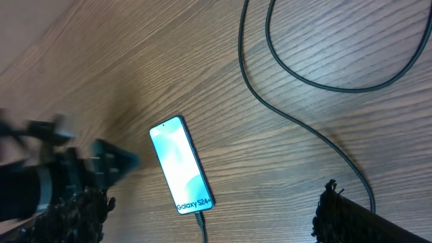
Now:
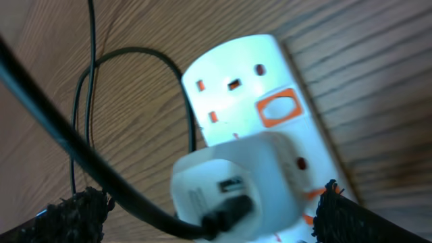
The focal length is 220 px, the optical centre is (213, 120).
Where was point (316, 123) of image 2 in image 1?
out of view
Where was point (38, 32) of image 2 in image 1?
out of view
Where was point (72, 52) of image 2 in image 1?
out of view
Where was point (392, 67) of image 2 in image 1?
out of view
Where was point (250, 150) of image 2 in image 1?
out of view
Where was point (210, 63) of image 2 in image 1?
out of view
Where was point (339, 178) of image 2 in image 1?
out of view
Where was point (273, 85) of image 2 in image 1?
out of view
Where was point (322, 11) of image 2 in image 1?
out of view
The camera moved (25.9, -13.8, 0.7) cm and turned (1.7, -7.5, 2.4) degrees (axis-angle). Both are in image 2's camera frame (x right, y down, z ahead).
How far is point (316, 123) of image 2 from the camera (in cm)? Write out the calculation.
Same point in image 1: out of view, so can't triangulate
Depth by eye ≈ 11.6 cm
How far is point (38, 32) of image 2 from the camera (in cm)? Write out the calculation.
Same point in image 1: out of view, so can't triangulate
Depth by eye ≈ 33.6 cm
